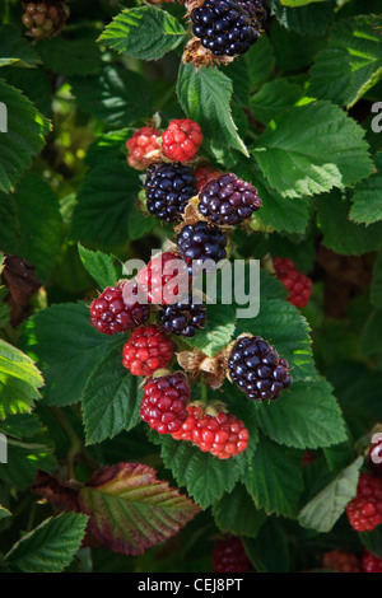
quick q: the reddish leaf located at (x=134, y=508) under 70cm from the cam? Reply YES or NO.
YES
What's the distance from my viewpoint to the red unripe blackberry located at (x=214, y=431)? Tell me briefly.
37.0cm or so.
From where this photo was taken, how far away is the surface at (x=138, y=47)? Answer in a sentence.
It's roughly 38.1cm from the lens.
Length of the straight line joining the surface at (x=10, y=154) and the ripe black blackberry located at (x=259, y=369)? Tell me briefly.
Around 11.8cm.
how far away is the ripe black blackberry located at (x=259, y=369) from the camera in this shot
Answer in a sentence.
It's roughly 34.7cm from the lens.
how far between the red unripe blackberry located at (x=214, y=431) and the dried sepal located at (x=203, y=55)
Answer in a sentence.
The distance is about 12.6cm.
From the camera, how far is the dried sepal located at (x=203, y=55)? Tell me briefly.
37.2cm, roughly.
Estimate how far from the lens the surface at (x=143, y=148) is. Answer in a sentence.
It's about 38.6cm away.
